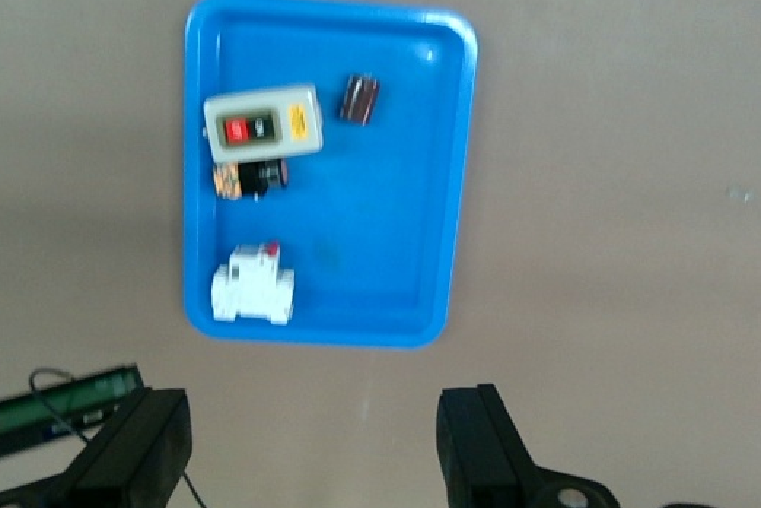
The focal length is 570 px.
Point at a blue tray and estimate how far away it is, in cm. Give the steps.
Pixel: (363, 219)
Edges: (310, 342), (334, 1)
Size in pixels = sqrt((334 - 310)**2 + (342 - 1)**2) = 342 px
Actual size ~ 32.9 cm
Depth = focal length * actual size / size in pixels = 570 * 32.9 / 342 = 54.8 cm
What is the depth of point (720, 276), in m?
0.60
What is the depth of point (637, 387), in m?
0.63
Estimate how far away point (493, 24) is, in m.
0.53
